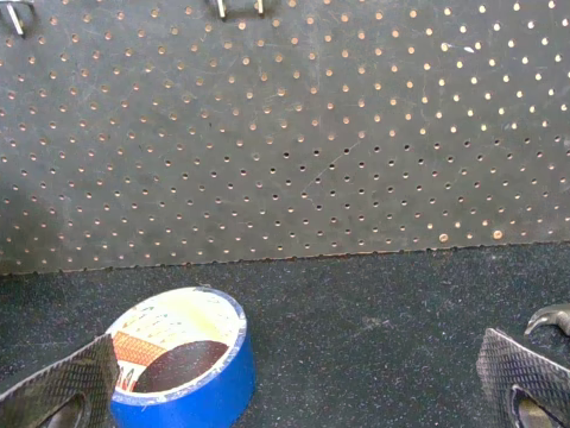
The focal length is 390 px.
The spot at (529,378) and the spot at (360,27): which is further from the camera?
=> spot at (360,27)
Camera-to-spot at (16,276) range? Report lengths in cm. Round it. Digits only.
=> 39
From the camera, how far is the spot at (44,102)? Report lengths in cm. Round it. Digits only.
=> 32
